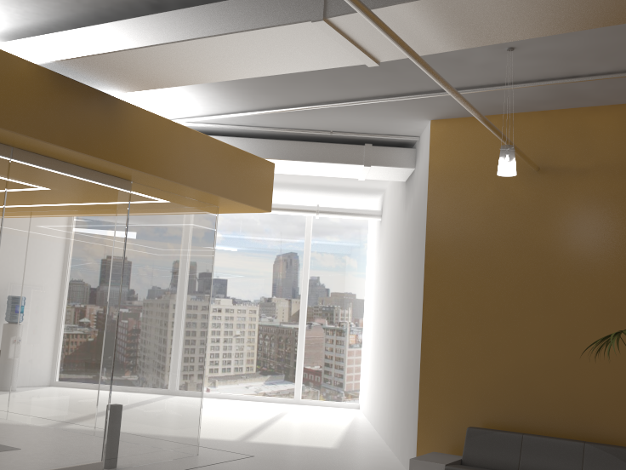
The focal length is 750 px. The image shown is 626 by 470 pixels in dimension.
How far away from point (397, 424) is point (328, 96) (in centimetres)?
494

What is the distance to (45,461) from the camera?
7627mm

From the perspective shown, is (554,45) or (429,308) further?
(429,308)

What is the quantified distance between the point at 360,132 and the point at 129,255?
3.78m

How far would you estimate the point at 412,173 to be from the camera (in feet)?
36.8

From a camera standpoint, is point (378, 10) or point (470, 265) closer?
point (378, 10)

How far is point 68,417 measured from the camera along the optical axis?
7.90 m

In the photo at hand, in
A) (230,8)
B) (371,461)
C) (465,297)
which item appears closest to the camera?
(230,8)

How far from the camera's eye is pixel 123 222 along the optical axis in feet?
28.3

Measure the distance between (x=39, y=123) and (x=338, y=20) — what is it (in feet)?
10.2

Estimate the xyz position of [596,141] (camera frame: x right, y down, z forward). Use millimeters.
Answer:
(3250, -1071, 8787)

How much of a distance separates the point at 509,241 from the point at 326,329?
29.1 ft

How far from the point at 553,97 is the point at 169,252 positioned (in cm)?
488

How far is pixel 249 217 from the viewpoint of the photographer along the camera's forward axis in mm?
17744

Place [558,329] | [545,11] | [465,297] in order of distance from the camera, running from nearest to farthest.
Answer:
[545,11] → [558,329] → [465,297]

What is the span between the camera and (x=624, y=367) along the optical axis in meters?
8.33

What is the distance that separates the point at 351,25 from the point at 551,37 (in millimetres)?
2265

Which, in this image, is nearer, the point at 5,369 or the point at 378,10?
the point at 378,10

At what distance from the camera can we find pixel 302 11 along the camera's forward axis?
5679 mm

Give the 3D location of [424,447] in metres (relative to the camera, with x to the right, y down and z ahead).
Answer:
(1.35, 2.56, 9.26)

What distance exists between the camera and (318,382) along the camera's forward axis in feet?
56.9

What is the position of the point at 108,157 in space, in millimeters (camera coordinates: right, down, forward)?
(-2117, -797, 7706)

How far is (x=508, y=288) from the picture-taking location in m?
9.04
